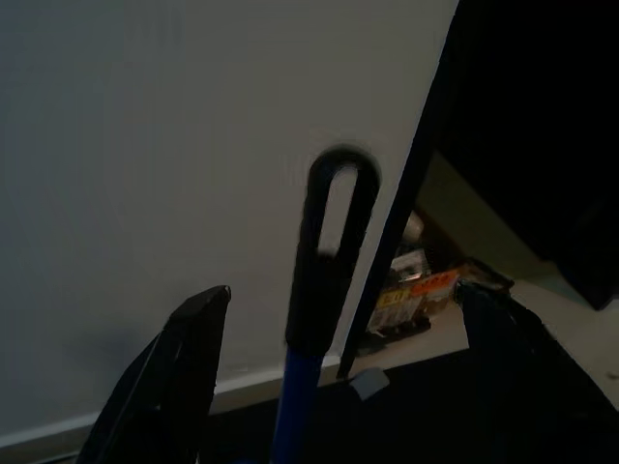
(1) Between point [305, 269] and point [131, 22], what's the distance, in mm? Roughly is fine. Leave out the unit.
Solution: 296
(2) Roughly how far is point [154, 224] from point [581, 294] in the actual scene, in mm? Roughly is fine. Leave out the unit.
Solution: 1156
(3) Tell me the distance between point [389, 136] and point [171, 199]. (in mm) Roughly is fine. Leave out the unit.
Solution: 257
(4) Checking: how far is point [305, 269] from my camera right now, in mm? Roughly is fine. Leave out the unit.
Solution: 100
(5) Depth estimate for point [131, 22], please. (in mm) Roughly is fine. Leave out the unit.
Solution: 301
